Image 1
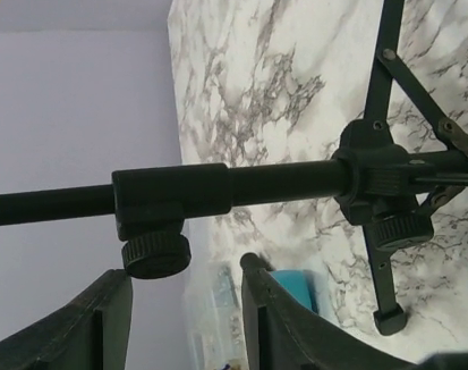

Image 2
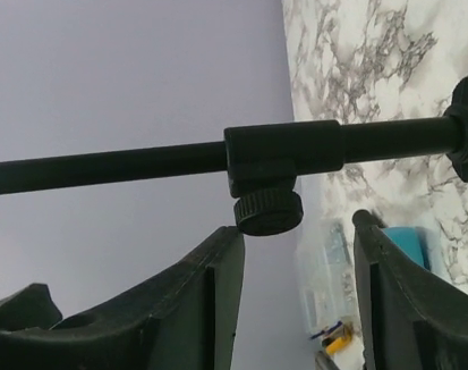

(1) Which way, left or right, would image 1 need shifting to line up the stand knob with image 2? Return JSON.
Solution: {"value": "right"}
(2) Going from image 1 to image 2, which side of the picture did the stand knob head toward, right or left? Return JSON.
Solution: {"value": "right"}
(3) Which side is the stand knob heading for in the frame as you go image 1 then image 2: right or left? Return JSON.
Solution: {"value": "right"}
